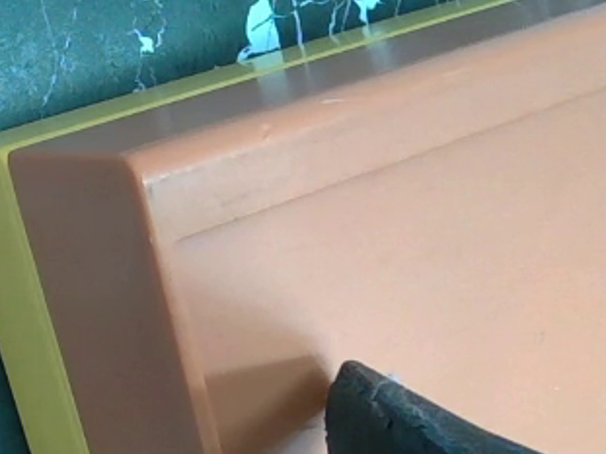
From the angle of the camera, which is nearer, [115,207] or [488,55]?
[115,207]

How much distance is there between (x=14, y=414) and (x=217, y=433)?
0.509 ft

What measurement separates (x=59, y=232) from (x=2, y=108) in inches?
4.85

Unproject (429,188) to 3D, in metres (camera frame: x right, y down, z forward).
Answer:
(0.021, -0.007, 0.158)

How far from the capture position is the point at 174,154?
0.126 metres

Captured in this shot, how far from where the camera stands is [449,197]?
0.162 meters

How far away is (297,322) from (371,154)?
3.1 cm

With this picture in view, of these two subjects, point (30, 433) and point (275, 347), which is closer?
point (275, 347)

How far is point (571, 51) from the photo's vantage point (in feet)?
0.565

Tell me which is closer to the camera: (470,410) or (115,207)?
(115,207)

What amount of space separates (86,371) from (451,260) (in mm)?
72

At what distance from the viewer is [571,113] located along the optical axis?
0.580 feet

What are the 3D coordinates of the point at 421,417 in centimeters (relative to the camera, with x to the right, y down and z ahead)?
(1.5, 2.6, 12.0)

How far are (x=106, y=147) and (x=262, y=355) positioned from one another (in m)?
0.043

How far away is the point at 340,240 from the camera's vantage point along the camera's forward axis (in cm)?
14.8

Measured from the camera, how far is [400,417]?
12.3 centimetres

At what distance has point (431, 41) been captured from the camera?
19.1cm

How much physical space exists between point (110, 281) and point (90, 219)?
0.011 meters

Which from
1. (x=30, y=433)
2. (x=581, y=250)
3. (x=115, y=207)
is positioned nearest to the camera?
(x=115, y=207)

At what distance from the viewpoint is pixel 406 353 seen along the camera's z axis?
16.5cm

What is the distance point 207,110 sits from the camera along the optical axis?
6.02 inches

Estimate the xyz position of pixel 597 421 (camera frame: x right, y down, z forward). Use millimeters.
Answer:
(60, 42, 196)

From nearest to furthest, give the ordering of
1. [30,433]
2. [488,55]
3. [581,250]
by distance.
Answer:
1. [488,55]
2. [581,250]
3. [30,433]
